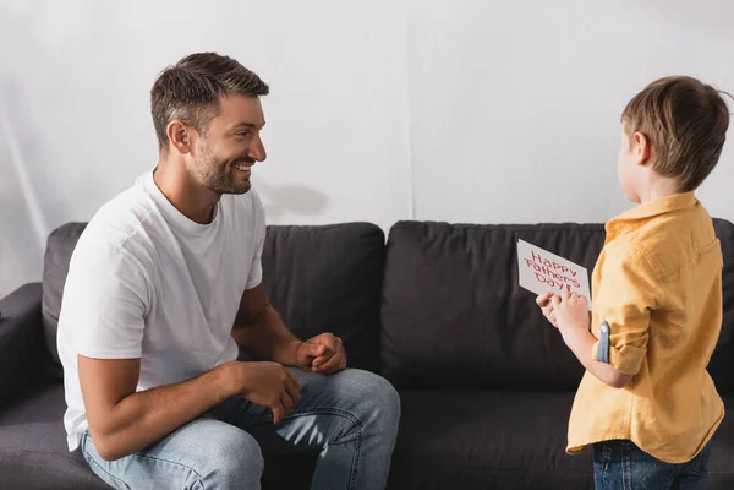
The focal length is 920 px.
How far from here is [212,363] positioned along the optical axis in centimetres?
190

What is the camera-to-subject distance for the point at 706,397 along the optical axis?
1571 mm

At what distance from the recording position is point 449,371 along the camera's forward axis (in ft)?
7.23

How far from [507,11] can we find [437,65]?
23 cm

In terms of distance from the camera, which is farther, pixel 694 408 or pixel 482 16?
pixel 482 16

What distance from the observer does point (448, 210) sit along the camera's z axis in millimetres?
2555

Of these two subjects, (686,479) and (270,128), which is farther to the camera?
(270,128)

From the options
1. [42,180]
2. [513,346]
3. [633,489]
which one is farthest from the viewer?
[42,180]

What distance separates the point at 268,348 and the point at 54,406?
535 mm

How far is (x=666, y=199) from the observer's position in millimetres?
1430

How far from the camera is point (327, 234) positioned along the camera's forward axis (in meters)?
2.32

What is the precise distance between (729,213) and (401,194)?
89 centimetres

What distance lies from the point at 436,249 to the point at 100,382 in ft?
3.05

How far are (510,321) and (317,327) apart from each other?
18.6 inches

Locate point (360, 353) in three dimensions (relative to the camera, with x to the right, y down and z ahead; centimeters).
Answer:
(-2, 27, 227)

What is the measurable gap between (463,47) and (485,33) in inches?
2.6

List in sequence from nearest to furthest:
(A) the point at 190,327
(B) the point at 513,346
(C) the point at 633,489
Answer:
(C) the point at 633,489 → (A) the point at 190,327 → (B) the point at 513,346

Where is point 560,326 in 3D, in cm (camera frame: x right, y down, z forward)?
(33, 14, 155)

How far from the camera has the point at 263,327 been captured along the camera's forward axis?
206 cm

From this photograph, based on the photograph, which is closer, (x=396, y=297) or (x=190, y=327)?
(x=190, y=327)

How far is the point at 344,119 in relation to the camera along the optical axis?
8.25 feet

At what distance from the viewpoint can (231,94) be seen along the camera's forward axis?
5.78 feet

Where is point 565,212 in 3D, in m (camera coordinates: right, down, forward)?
(0.55, -0.09, 2.53)
